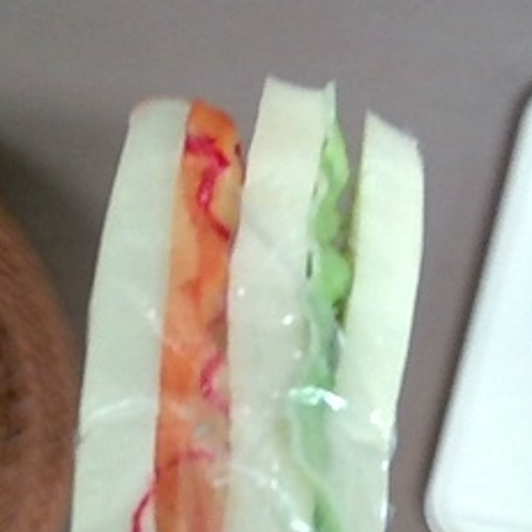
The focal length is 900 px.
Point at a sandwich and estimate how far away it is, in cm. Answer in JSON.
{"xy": [247, 429], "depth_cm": 11.4}
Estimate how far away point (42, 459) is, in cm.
42.1
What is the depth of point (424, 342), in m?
0.46
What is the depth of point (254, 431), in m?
0.11
